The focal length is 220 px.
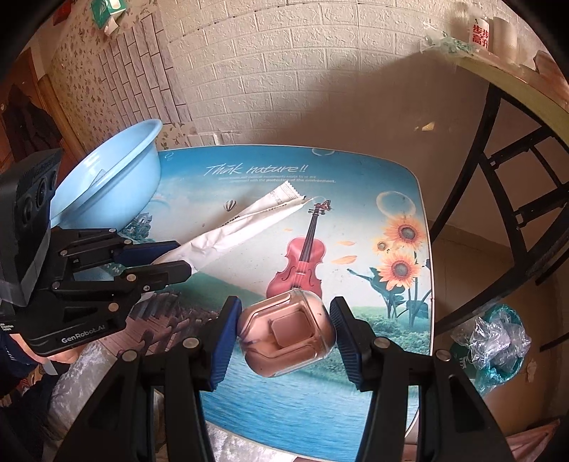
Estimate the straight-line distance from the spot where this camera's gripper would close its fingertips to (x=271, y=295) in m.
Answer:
0.05

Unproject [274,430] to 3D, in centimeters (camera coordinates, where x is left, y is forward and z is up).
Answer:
(0.8, 11.1, -13.1)

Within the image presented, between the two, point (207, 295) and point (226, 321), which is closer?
point (226, 321)

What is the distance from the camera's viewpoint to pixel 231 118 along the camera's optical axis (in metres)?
0.73

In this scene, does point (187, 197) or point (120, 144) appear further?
point (120, 144)

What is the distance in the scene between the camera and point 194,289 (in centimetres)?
18.7

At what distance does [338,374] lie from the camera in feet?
0.44

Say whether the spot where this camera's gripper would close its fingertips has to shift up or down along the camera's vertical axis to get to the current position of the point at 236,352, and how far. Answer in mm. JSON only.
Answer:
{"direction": "down", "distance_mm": 47}

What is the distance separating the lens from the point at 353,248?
0.646ft

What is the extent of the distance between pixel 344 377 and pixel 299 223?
151 mm

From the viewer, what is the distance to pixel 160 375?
61 mm

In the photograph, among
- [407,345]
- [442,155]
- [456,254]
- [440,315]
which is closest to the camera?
[407,345]

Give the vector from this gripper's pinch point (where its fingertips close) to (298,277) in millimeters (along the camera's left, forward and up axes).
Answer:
(-10, 56, 8)

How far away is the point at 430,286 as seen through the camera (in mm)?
163

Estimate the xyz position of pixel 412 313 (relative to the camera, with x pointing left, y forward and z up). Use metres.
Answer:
(-0.106, 0.152, -0.058)

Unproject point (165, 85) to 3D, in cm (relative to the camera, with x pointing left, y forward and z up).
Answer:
(51.6, 64.6, 68.5)

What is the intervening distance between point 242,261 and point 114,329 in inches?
5.12

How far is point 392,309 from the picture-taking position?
0.16 m

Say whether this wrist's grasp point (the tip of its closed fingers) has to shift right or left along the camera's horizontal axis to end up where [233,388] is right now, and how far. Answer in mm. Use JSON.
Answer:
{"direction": "left", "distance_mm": 39}

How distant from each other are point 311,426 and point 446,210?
0.75m

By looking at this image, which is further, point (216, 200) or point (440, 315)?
point (440, 315)

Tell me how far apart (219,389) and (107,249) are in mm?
143

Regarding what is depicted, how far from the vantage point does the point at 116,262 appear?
5.44 inches

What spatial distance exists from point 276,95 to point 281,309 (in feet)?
2.39

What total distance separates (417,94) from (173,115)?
0.99m

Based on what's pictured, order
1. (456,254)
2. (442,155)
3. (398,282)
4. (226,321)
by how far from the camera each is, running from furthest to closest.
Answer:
1. (456,254)
2. (442,155)
3. (398,282)
4. (226,321)

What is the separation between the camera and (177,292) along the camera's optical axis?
0.609 ft
